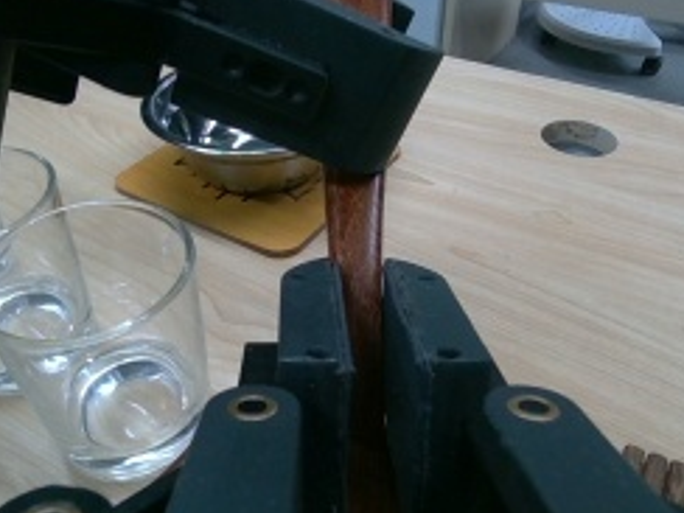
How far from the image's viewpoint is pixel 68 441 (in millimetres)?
210

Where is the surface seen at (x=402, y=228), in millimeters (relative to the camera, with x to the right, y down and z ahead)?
(34, -16, 350)

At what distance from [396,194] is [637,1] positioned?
128.4cm

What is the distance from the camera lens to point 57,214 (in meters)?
0.218

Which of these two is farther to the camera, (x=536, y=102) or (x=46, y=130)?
(x=536, y=102)

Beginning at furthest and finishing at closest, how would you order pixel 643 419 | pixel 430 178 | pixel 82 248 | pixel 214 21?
pixel 430 178 → pixel 643 419 → pixel 82 248 → pixel 214 21

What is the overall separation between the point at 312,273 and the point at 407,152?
328mm

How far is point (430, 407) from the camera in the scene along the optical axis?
0.235ft

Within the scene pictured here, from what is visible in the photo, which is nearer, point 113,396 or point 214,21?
point 214,21

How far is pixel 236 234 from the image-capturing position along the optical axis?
1.110 ft

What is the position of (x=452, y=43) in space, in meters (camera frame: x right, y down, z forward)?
(0.290, -0.563, 1.639)

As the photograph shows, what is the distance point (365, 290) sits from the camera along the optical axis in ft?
0.308

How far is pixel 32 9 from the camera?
7.7 cm

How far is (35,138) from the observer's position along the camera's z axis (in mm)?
428

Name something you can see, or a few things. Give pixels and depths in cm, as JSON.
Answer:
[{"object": "dark wooden spoon", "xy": [360, 236], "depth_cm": 9.4}]

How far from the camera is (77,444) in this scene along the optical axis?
21.0cm

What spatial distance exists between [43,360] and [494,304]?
0.208m

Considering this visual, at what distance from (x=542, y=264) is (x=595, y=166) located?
0.369 ft
